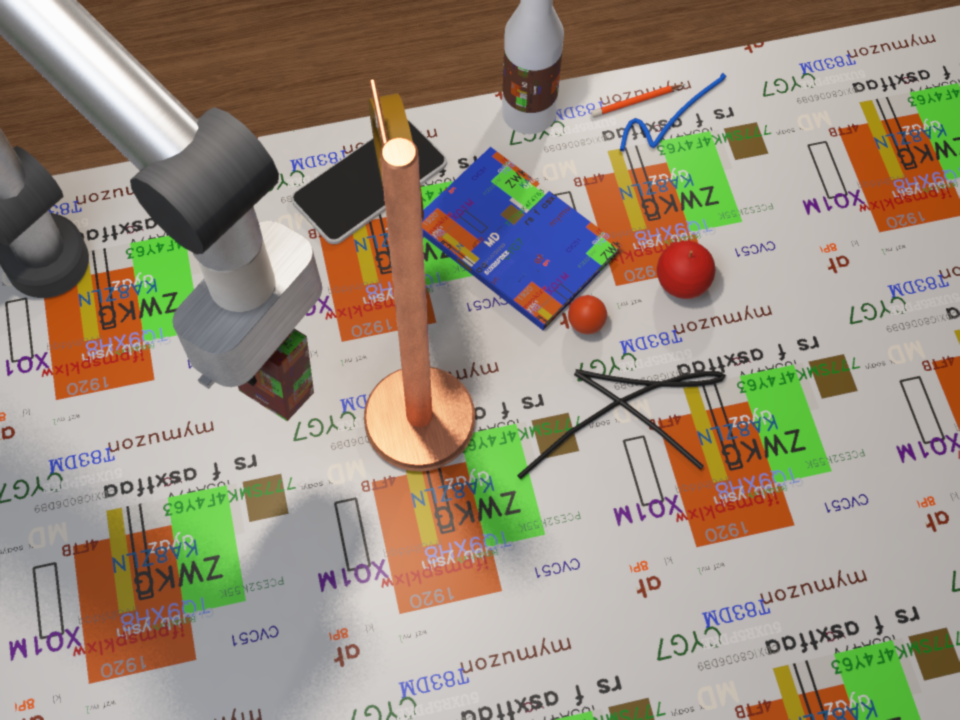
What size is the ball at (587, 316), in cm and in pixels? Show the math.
Physical size ≈ 3.8 cm
Endpoints: (587, 295), (587, 333)
Size in the image = 333 − 295 = 38 px
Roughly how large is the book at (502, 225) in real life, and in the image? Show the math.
Physical size ≈ 18.4 cm
Endpoints: (450, 184), (583, 288)
Size in the image = √((583 − 450)² + (288 − 184)²) = 169 px
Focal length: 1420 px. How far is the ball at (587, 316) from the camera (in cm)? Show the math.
Distance from the camera = focal length × physical size ÷ size in the image = 1420 × 3.8 ÷ 38 = 142.0 cm
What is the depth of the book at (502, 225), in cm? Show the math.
Distance from the camera = focal length × physical size ÷ size in the image = 1420 × 18.4 ÷ 169 = 154.6 cm
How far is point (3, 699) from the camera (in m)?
1.29
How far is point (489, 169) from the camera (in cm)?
151.8
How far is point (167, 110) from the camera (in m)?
0.90
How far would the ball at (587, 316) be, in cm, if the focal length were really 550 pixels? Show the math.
Distance from the camera = focal length × physical size ÷ size in the image = 550 × 3.8 ÷ 38 = 55.0 cm
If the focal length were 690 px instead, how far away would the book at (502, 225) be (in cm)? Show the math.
Distance from the camera = focal length × physical size ÷ size in the image = 690 × 18.4 ÷ 169 = 75.1 cm
